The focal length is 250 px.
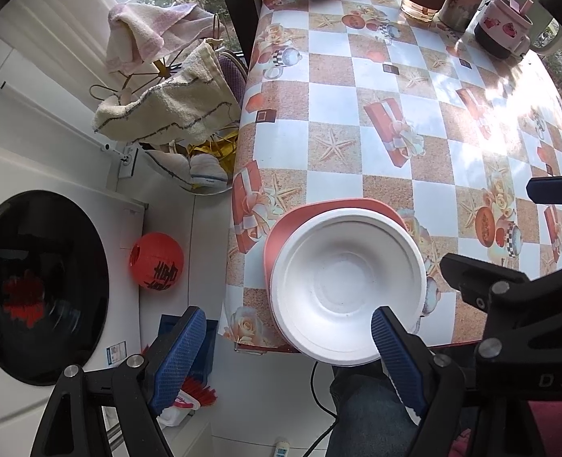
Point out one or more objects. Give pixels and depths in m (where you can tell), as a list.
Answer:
- pink plate (294,221)
- white bowl (348,284): 0.230 m
- washing machine (32,284)

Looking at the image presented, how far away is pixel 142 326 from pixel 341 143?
0.926m

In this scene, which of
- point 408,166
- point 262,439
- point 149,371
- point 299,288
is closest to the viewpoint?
point 149,371

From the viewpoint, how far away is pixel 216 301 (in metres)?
0.800

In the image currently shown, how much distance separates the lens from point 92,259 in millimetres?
555

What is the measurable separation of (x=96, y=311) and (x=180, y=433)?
0.532m

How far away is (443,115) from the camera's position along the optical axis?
0.268 metres

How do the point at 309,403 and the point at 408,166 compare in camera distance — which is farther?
the point at 309,403

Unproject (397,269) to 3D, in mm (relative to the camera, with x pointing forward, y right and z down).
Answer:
(206, 105, 36)

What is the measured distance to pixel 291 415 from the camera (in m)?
0.718

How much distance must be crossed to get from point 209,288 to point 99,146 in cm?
70.4

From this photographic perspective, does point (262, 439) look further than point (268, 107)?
Yes

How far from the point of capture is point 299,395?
2.385ft

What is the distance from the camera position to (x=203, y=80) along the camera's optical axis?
14.40 inches

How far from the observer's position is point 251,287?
25.9 cm

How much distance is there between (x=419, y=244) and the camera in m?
0.250

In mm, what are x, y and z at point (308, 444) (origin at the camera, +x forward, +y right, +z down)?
(691, 102, 836)

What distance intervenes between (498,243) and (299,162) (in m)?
0.288
